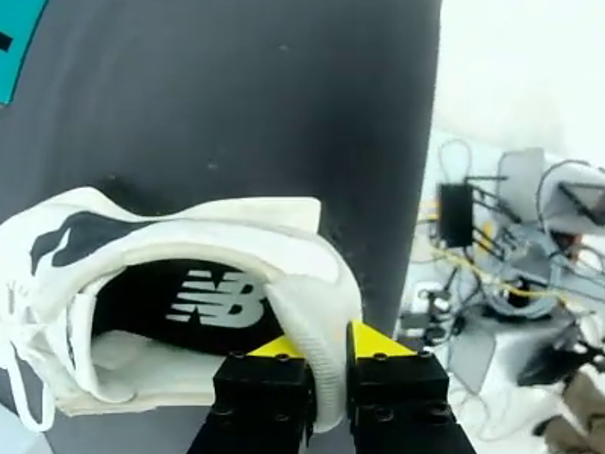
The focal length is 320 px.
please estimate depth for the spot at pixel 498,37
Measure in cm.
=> 92.0 cm.
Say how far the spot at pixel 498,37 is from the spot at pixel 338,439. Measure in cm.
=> 136.8 cm.
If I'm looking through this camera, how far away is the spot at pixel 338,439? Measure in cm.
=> 26.3 cm.
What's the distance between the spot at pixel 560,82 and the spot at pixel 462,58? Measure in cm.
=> 55.6 cm.
